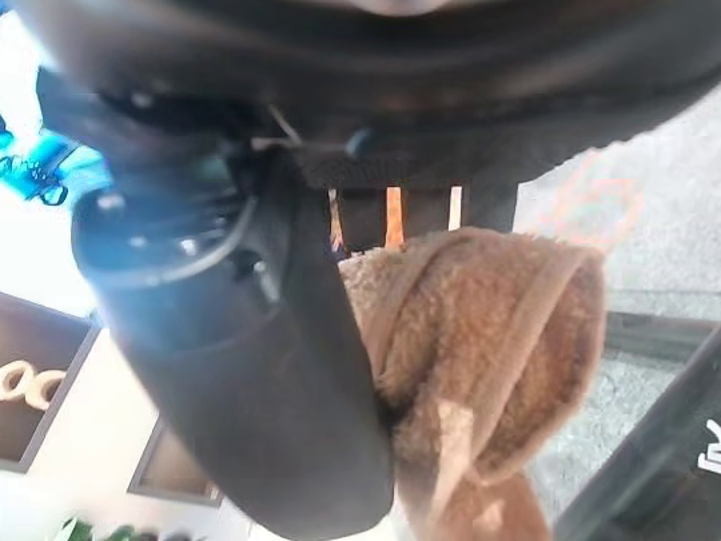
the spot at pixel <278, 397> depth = 0.064 m
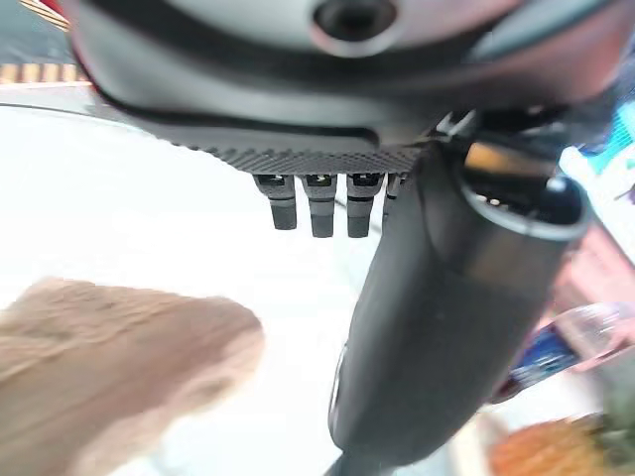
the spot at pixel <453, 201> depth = 0.052 m
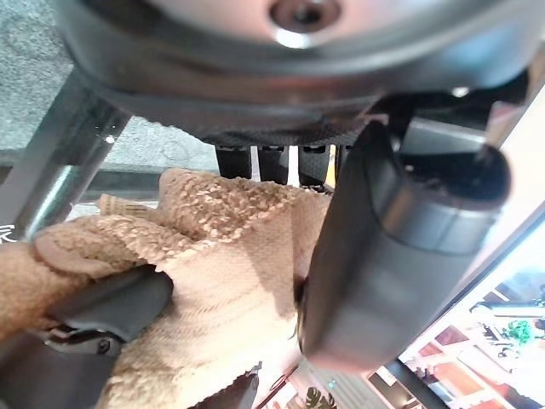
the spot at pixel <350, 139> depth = 0.078 m
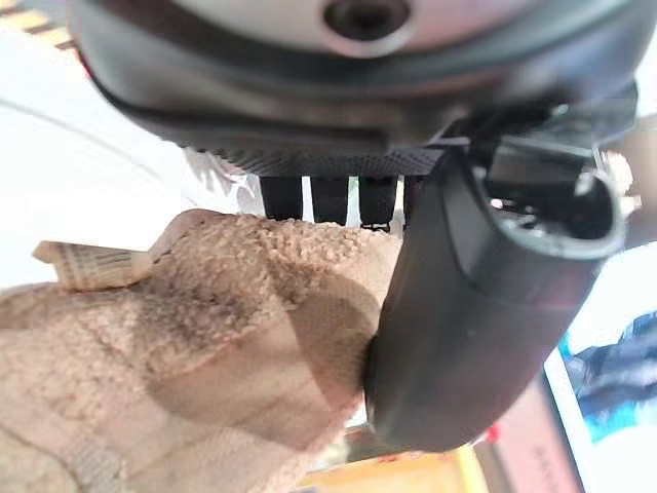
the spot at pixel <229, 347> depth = 0.082 m
